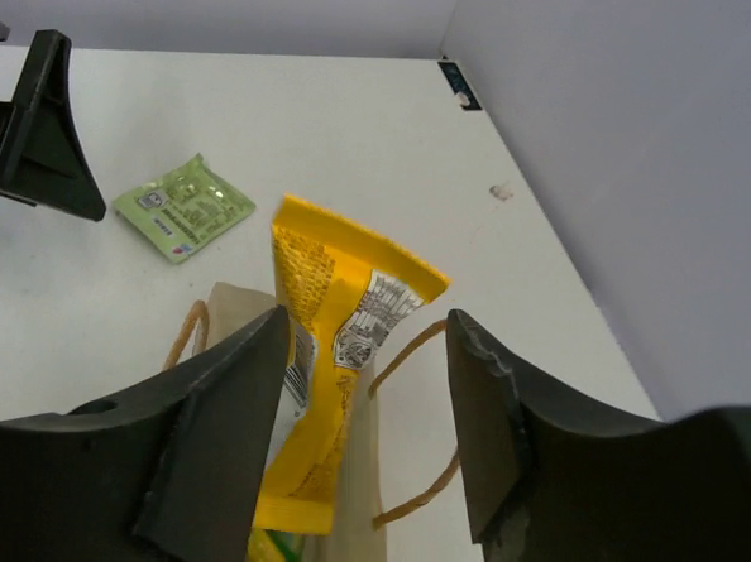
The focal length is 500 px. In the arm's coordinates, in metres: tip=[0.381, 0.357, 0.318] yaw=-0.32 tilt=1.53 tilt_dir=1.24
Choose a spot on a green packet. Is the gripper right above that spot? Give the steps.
Green packet: pixel (182, 209)
Spot straight below the gripper: (270, 508)
Gap right in the image: about -0.126 m
Gap up in the image: about 0.260 m
Image right, in the arm's axes = (cos(yaw), sin(yaw)) = (cos(-0.32), sin(-0.32)) = (0.949, -0.315)
Image up, in the arm's axes = (-sin(yaw), cos(yaw)) = (0.315, 0.949)
Move = gap right * image right + gap up * image up = -0.126 * (0.949, -0.315) + 0.260 * (0.315, 0.949) = (-0.038, 0.286) m
Goal = tip + move = (0.381, 0.357) + (-0.038, 0.286) = (0.343, 0.643) m
Length of the move = sqrt((-0.038)^2 + 0.286^2) = 0.289 m
Lined up (within 0.02 m)? 0.289 >= 0.02, so no
